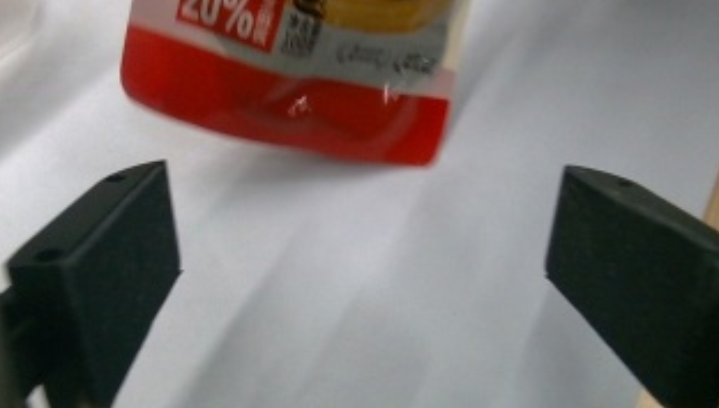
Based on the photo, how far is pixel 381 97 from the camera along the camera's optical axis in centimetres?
14.4

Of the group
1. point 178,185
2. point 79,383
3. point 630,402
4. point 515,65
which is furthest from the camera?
point 515,65

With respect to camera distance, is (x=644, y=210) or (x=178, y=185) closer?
(x=644, y=210)

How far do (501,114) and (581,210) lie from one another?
82 millimetres

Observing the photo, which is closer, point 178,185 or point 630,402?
point 630,402

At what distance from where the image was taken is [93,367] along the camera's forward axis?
2.73 inches

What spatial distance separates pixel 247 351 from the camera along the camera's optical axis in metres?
0.127

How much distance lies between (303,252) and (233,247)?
0.020 meters

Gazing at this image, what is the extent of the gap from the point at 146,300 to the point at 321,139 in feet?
0.245

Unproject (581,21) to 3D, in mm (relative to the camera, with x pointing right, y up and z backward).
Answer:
(87, 71, -200)

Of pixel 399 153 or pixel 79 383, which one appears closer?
pixel 79 383

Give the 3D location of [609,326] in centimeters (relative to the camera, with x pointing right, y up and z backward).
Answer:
(4.4, -2.2, -9.2)

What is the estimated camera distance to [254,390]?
12.2 cm

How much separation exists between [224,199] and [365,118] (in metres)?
0.048

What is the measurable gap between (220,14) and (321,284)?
75mm

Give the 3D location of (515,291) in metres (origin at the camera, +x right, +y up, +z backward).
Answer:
(0.043, -0.024, -0.140)

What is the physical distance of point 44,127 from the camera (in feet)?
0.518

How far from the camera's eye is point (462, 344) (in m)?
0.132

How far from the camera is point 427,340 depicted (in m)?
0.132

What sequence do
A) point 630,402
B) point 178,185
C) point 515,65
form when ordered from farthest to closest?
point 515,65
point 178,185
point 630,402

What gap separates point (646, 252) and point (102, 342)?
0.086 metres

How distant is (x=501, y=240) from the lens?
5.83 inches

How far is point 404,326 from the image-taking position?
0.133 metres
